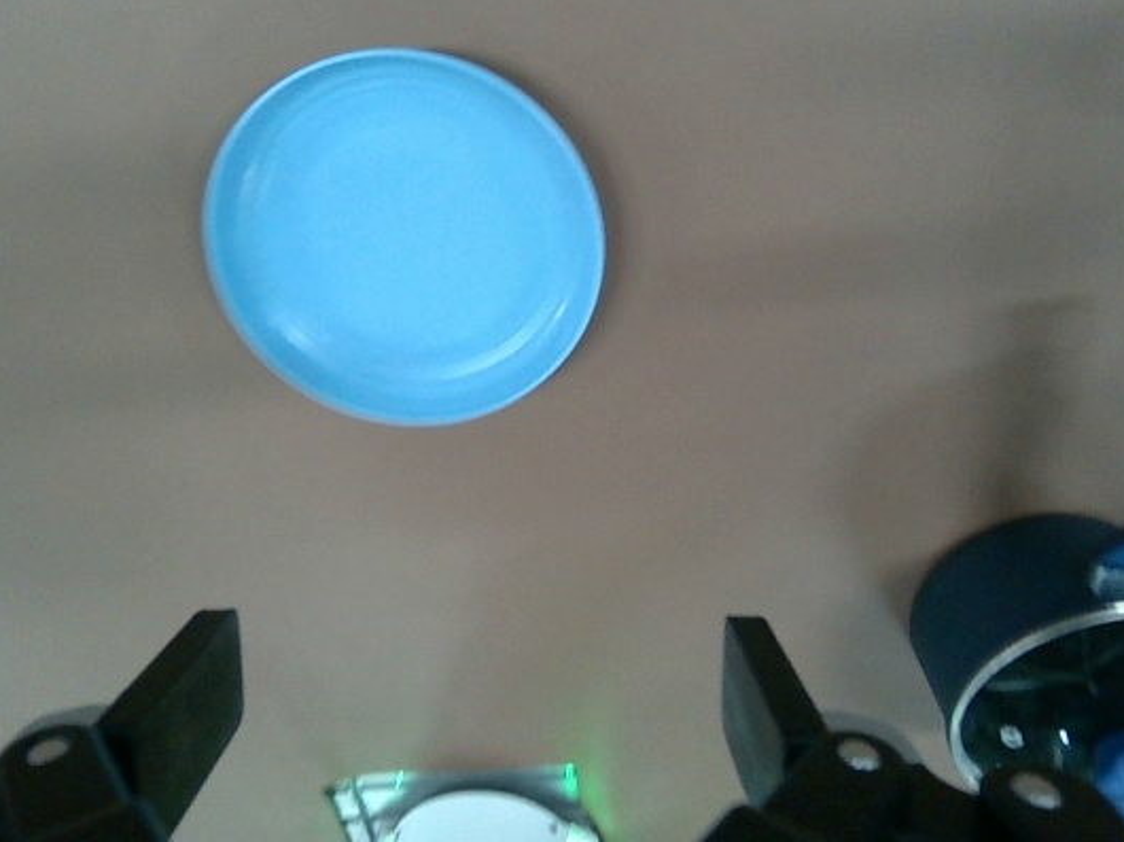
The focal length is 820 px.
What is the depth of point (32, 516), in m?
0.52
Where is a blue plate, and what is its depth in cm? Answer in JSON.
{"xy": [404, 232], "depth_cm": 42.2}
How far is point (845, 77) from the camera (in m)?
0.39
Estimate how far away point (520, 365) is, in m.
0.45
